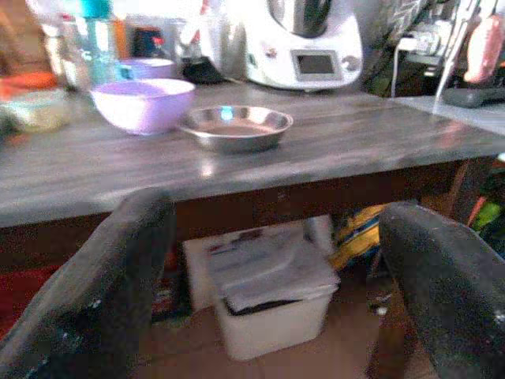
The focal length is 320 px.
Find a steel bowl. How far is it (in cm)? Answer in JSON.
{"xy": [225, 128], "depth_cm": 48.3}
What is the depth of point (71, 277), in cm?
6.0
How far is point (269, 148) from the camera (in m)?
0.427
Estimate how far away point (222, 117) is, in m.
0.489
